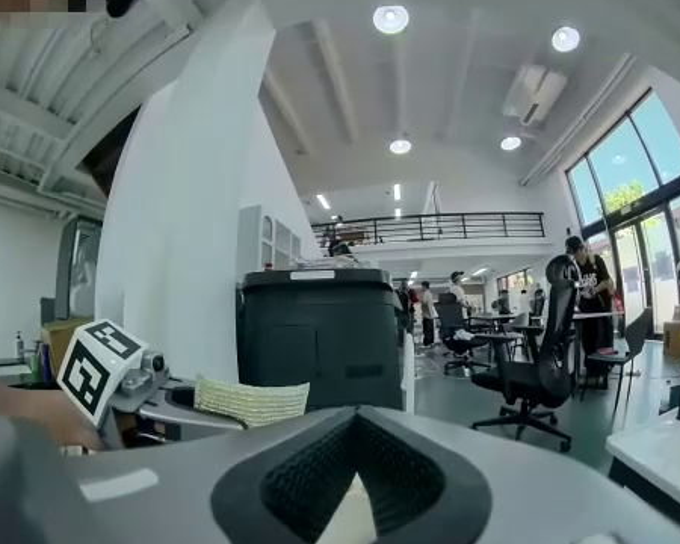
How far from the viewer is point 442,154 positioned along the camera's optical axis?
555.5cm

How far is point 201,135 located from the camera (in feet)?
1.784

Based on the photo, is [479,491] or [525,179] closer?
[479,491]

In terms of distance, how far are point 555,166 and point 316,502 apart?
7.304 meters

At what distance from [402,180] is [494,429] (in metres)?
5.919

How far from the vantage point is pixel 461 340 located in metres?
2.605

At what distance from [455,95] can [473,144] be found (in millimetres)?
1672

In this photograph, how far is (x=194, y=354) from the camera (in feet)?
1.596

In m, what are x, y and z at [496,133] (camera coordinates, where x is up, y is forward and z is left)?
(3.603, 4.601, -3.827)

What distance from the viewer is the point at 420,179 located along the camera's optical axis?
5.736 m

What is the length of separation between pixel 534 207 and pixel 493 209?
4.102 ft

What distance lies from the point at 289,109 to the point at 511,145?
5231 mm

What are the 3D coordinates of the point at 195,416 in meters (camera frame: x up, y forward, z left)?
(-0.133, 0.174, 0.141)

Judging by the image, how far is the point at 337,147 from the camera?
6.024 meters

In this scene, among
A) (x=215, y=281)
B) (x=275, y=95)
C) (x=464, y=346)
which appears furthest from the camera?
(x=275, y=95)

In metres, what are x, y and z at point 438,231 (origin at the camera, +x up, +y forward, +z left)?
(1.086, 5.633, -2.569)

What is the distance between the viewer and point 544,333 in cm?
88.9

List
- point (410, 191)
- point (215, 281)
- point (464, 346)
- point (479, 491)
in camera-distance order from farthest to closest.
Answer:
point (410, 191) → point (464, 346) → point (215, 281) → point (479, 491)

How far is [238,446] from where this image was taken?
0.191ft

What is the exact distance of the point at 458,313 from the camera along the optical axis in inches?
113.44

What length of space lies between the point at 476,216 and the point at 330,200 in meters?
4.048

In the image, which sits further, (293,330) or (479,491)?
(293,330)

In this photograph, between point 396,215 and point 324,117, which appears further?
point 396,215
